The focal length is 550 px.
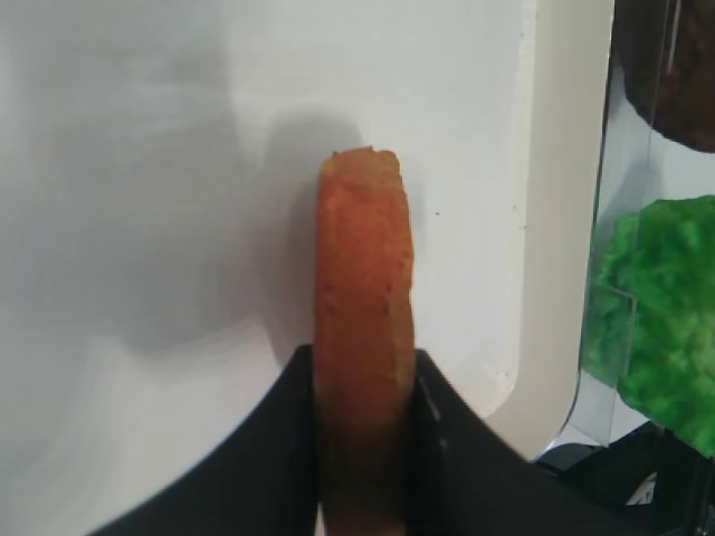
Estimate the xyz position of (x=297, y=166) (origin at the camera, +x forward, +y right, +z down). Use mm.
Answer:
(157, -18, -22)

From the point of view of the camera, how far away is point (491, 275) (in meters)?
0.214

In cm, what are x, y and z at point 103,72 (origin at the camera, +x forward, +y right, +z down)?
(12.6, -5.9, -3.9)

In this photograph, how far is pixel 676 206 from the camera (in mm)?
236

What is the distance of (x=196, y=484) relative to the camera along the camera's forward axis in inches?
2.54

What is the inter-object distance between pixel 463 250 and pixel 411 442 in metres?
0.115

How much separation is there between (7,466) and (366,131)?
0.134m

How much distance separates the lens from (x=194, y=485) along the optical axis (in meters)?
0.064

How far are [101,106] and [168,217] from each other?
31mm

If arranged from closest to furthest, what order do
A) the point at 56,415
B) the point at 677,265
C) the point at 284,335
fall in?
the point at 56,415, the point at 284,335, the point at 677,265

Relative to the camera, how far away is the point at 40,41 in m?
0.119

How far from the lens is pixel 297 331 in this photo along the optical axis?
17.6cm

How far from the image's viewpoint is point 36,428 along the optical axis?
0.477ft

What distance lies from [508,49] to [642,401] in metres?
0.185

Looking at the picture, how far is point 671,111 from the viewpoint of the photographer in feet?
0.659

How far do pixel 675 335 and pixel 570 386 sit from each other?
53 millimetres

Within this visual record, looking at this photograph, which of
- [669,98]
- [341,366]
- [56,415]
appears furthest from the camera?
[669,98]

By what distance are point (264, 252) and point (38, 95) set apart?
68 millimetres

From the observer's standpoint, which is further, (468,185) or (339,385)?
(468,185)

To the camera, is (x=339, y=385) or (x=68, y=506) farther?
(x=68, y=506)

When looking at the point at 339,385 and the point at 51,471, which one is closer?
the point at 339,385

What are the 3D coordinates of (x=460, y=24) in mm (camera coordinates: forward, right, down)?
(171, 32, -68)

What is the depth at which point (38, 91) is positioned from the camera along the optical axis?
0.399ft
